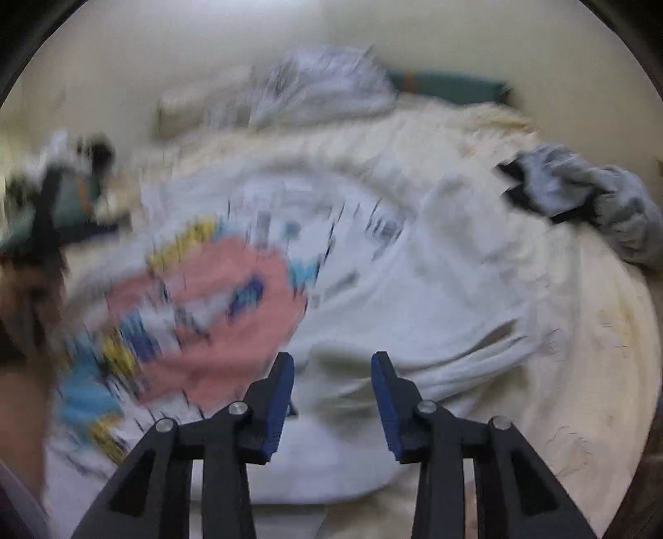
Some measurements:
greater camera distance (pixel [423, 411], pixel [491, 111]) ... pixel [491, 111]
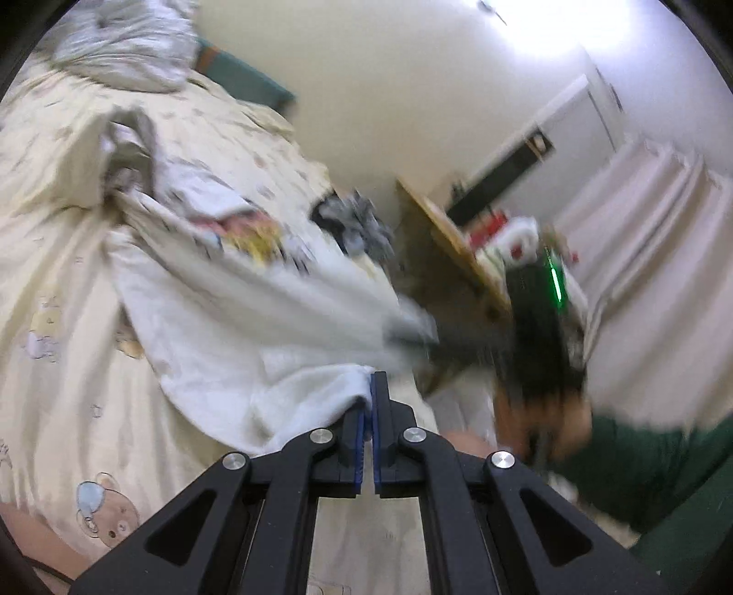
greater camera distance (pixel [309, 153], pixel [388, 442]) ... pixel [309, 153]
